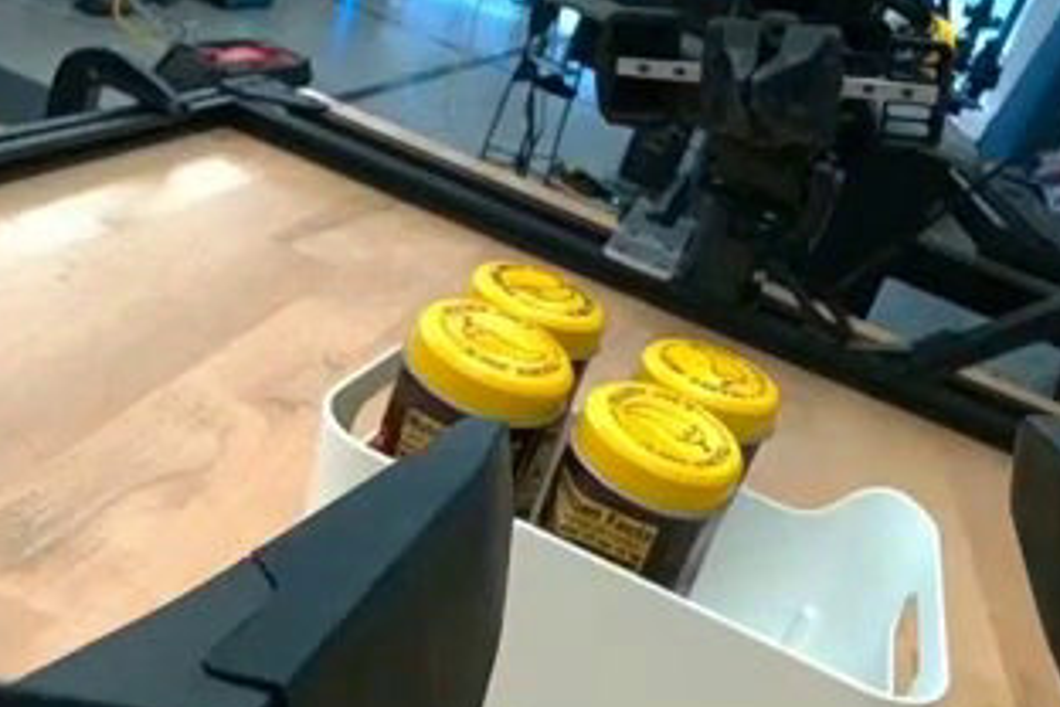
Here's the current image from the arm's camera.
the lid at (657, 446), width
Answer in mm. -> 45 mm
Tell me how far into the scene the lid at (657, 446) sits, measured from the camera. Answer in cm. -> 29.7 cm
